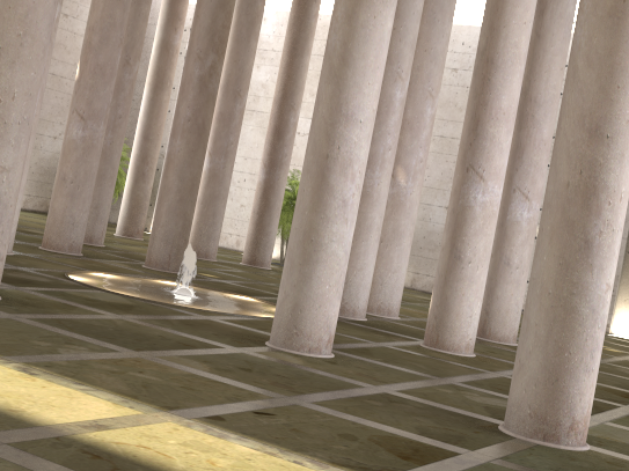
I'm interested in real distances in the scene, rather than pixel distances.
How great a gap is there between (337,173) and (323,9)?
21830 millimetres

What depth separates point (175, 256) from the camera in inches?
831

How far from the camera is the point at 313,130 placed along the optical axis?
1290 centimetres

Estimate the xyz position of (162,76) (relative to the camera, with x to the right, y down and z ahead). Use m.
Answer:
(-4.50, -4.71, 30.32)

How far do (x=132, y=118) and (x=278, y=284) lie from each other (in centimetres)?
1575

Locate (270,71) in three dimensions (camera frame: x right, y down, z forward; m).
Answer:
(-1.48, -5.54, 34.34)

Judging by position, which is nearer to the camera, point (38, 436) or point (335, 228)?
point (38, 436)

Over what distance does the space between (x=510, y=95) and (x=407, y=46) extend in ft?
10.3

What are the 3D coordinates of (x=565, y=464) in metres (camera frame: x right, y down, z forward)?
(2.18, 1.98, 9.01)

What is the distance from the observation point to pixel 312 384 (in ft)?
35.0

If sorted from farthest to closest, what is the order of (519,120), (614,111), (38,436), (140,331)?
1. (519,120)
2. (140,331)
3. (614,111)
4. (38,436)

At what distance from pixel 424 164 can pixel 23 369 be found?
1260cm

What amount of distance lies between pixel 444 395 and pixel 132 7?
1587cm

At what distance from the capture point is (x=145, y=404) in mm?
8272

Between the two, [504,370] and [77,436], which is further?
[504,370]

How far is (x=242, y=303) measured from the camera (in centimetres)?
1759

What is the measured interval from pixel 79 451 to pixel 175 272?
14669mm

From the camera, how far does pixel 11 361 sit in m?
8.97

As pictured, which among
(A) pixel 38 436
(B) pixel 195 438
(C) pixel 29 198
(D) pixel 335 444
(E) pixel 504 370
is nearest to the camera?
(A) pixel 38 436

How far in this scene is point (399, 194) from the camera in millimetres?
20010

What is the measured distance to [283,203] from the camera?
30.5 meters

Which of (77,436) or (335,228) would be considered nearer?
(77,436)

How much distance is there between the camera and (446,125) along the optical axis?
31015 mm
